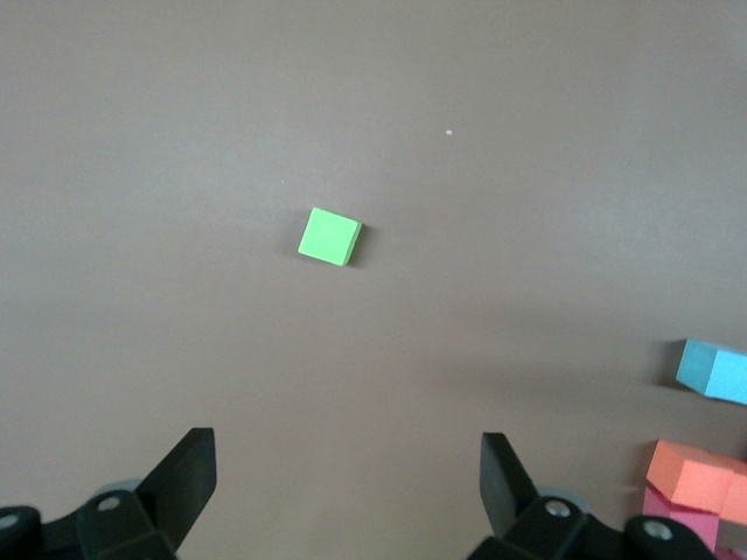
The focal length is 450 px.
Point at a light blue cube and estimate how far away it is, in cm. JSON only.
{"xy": [712, 368], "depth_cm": 55.5}
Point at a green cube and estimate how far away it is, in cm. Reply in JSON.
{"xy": [330, 233], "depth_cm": 56.6}
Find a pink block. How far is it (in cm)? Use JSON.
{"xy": [704, 522], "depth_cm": 57.5}
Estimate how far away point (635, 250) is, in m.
0.602
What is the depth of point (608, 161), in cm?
59.2
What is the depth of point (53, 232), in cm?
65.0
